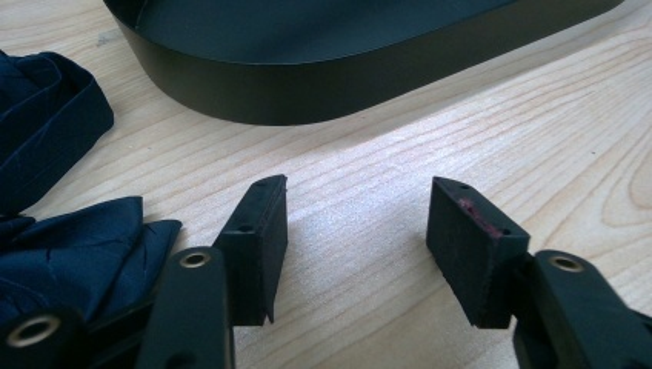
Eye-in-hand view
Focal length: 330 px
Question: What's the spatial distance between the tray wall at (308, 85) and the fabric at (53, 231) in centimeters? No need to be exact. Don't use digits.
Answer: Nine centimetres

Question: Guess how far the surface at (85, 114) is from the lens. Measure in centimeters. No need to be exact. Don't use digits.
Answer: Twelve centimetres

Question: Give me the range from the camera to the tray wall at (308, 85). Measure in centimeters. No need to be exact. Don't use digits.
Answer: Twelve centimetres

Question: I'd like the distance from the camera to the surface at (328, 331). Measure in centimeters. No need to be exact. Don't use digits.
Answer: Nine centimetres

Question: The surface at (303, 93) is how far from the surface at (329, 300) in centimeters? No need to be exact. Don't use digits.
Answer: Seven centimetres

Question: what depth is the fabric at (53, 231) at
Measure in centimeters. No need to be exact. Don't use digits.
Answer: Ten centimetres

